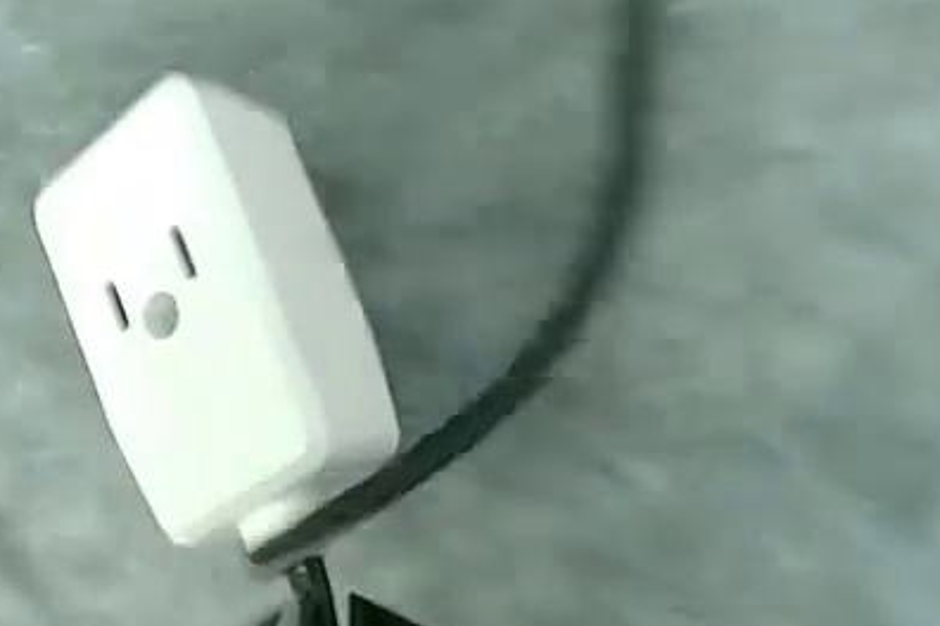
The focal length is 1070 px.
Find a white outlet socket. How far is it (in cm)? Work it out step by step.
Pixel: (214, 314)
Edges: (89, 364), (343, 258)
Size in the image = √((343 - 89)² + (364 - 258)²) = 275 px
Real size ≈ 3.4 cm
Distance = focal length × real size / size in the image = 1070 × 3.4 / 275 = 13.2 cm
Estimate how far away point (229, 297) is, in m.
0.120
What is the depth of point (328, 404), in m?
0.118
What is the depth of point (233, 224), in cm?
11.9
